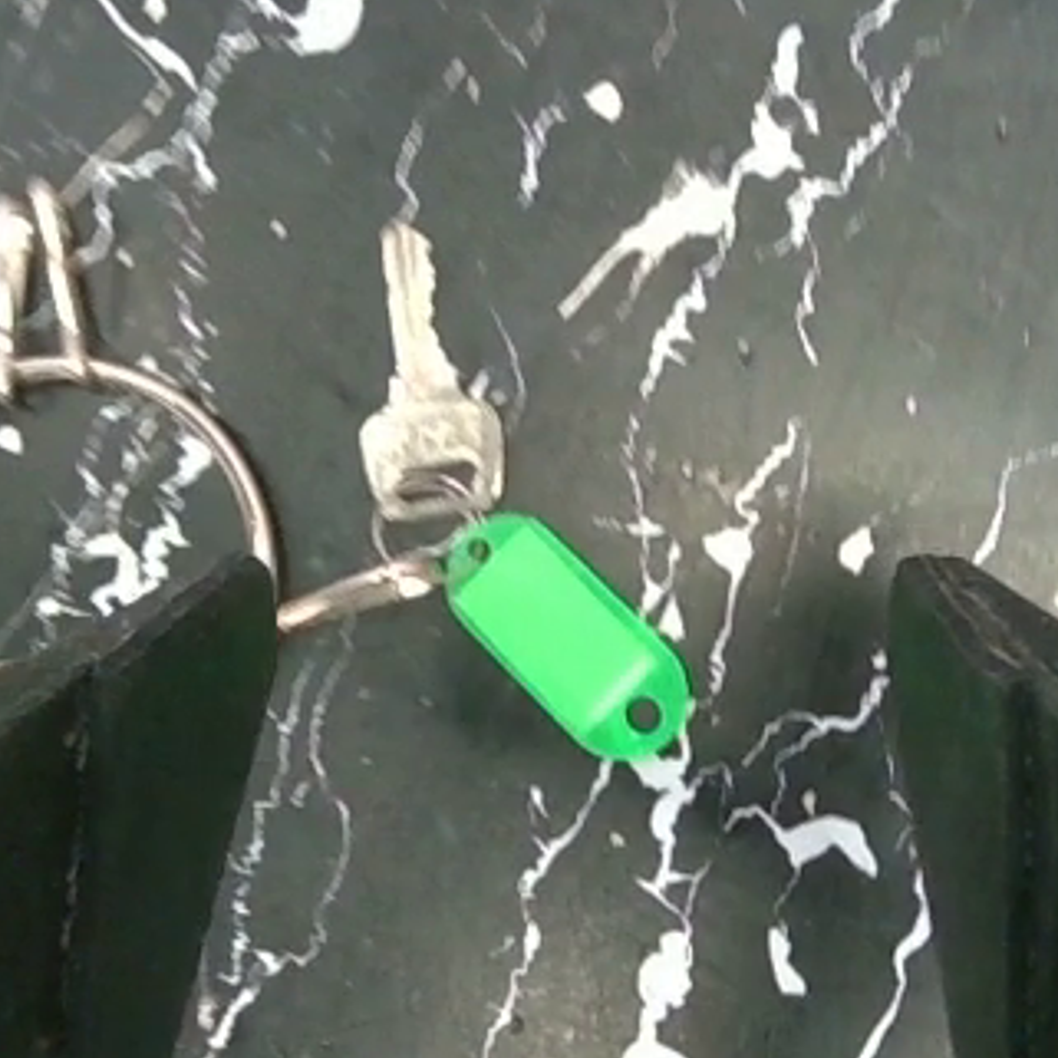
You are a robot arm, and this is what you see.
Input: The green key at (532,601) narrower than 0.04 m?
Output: Yes.
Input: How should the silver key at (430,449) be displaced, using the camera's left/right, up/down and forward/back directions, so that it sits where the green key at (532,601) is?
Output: Right by 0.018 m, down by 0.025 m and back by 0.008 m.
